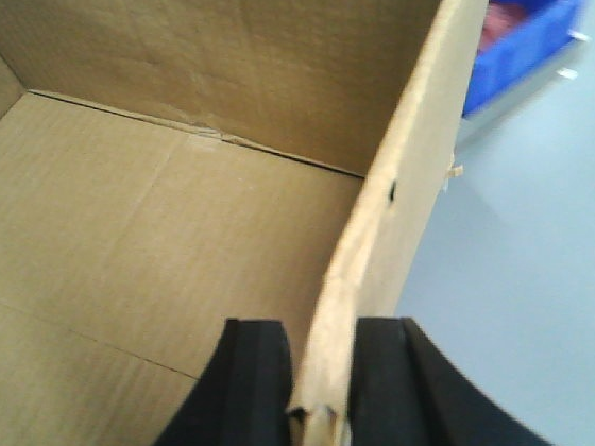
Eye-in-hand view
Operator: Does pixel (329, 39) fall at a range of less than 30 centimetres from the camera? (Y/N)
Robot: Y
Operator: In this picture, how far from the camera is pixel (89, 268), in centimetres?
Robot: Close to 32.9 centimetres.
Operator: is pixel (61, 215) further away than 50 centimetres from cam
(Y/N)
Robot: N
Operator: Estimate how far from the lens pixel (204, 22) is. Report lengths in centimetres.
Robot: Roughly 28.0 centimetres.
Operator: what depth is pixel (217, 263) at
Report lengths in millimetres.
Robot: Estimated at 320 millimetres.
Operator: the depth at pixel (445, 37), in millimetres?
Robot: 153 millimetres or so.
